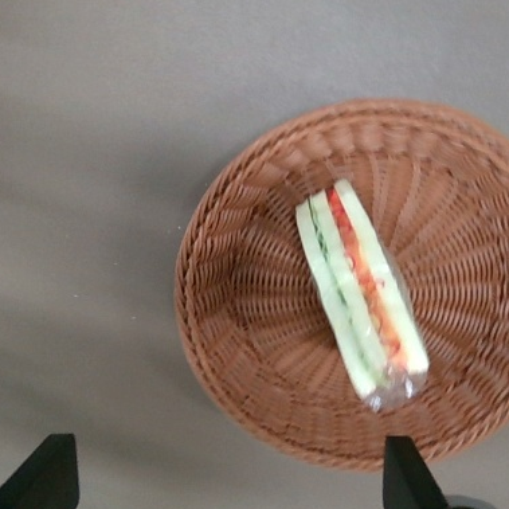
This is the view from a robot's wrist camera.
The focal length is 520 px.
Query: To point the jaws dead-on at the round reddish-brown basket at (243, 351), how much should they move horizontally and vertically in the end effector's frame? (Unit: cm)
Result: 1.2 cm left and 5.8 cm down
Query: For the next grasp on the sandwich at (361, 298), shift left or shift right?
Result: Right
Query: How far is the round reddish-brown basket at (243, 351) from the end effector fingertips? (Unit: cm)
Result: 27.9 cm
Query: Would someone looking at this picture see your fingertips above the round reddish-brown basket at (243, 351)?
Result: No
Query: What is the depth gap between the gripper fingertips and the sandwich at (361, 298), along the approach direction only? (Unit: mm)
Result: 181 mm
